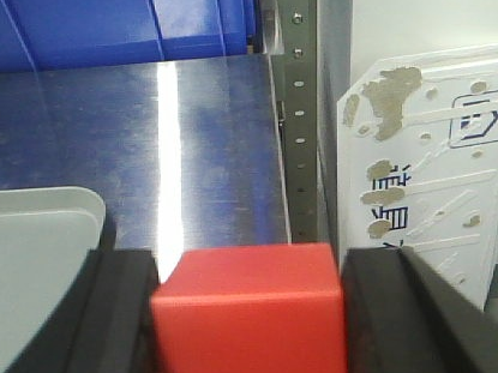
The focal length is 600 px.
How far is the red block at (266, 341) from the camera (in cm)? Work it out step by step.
Real span ≈ 3.2 cm
Edges: (157, 347), (347, 338)
Span in pixels = sqrt((347 - 157)^2 + (347 - 338)^2) = 190 px
Distance = focal length * real span / span in pixels = 600 * 3.2 / 190 = 10.1 cm
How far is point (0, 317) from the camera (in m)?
0.362
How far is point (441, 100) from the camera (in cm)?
88.1
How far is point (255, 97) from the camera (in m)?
0.528
